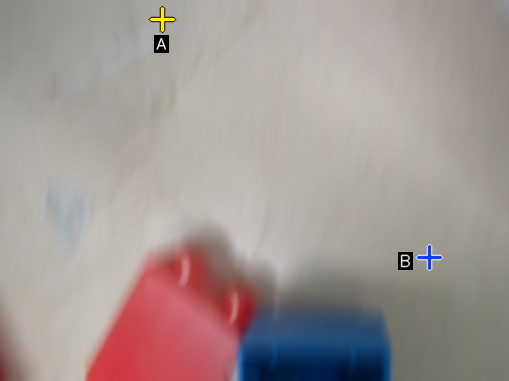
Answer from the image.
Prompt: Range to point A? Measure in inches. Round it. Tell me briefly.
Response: Around 4 inches.

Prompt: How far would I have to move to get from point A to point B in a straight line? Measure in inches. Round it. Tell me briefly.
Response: 4 inches or so.

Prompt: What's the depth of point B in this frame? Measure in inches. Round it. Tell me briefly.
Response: Point B sits about 4 inches away.

